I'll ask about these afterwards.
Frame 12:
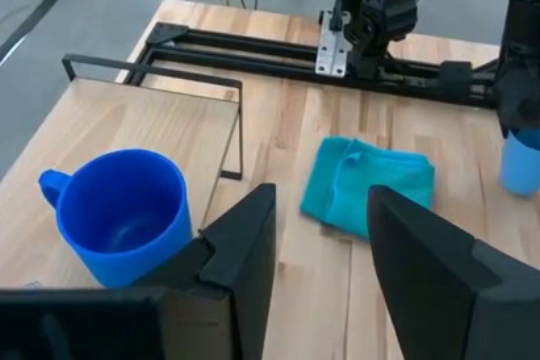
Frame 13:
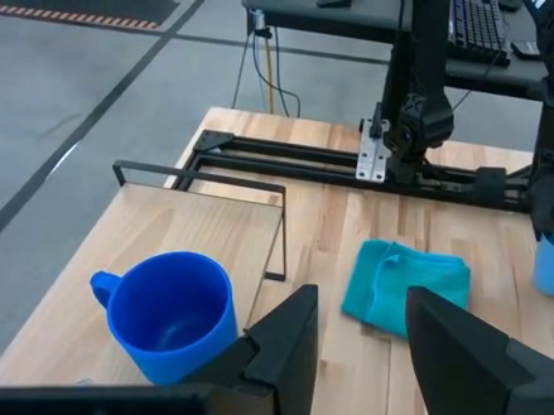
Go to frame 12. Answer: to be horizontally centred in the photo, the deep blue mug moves right.
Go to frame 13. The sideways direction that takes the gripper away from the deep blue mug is right.
